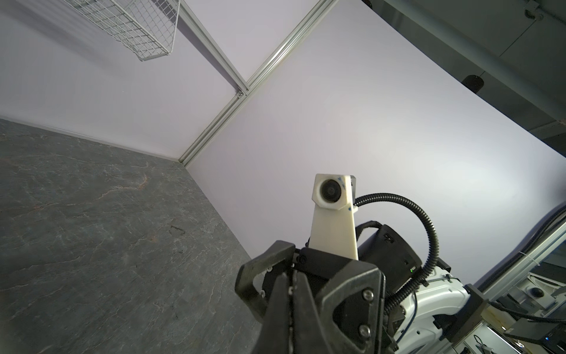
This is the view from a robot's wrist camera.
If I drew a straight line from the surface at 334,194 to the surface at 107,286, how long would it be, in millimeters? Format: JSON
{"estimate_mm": 376}

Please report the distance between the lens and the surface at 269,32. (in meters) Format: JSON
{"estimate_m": 0.716}

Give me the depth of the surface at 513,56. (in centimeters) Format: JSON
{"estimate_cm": 195.4}

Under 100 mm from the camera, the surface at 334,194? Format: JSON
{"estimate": false}

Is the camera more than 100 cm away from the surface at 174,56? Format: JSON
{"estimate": false}

